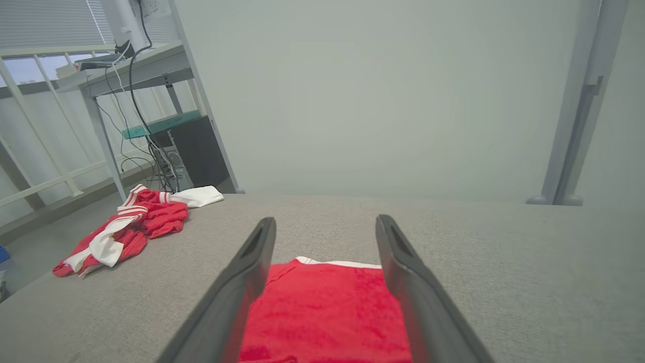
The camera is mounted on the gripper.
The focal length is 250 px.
[request] I'd like the distance from the camera to the spot at column 512, row 110. (Unit: inches) Just the number.
[reply] 21.0
[request] The spot at column 112, row 193 or the spot at column 545, row 218: which one is nearer the camera?
[reply] spot at column 545, row 218
[request] Compute the norm of the vector from the spot at column 352, row 350 to the spot at column 112, row 193. (Unit: inches) Just the number.
[reply] 108.1
[request] Which of these is closer to the viewer: the spot at column 282, row 210 or the spot at column 417, row 228?
[reply] spot at column 417, row 228
[request] How far are the spot at column 545, row 218 and the spot at column 512, row 110 from each other (inches)? Just the number.
[reply] 13.0
[request] Is it the case that the spot at column 409, row 74 lies farther from the camera than the spot at column 352, row 350? (Y/N)
[reply] Y
